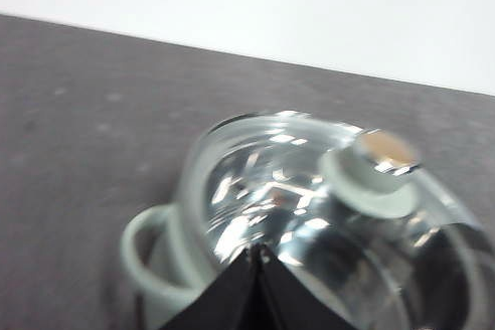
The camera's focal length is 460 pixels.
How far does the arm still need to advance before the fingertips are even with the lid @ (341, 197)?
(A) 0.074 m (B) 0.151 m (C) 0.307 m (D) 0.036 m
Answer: B
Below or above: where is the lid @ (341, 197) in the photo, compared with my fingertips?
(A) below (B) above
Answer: B
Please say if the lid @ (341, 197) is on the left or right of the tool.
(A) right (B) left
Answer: A
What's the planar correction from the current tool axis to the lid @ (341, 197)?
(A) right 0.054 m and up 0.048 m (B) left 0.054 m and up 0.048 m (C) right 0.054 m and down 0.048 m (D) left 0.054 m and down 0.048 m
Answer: C
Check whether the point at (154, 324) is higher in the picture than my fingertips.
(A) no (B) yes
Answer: A
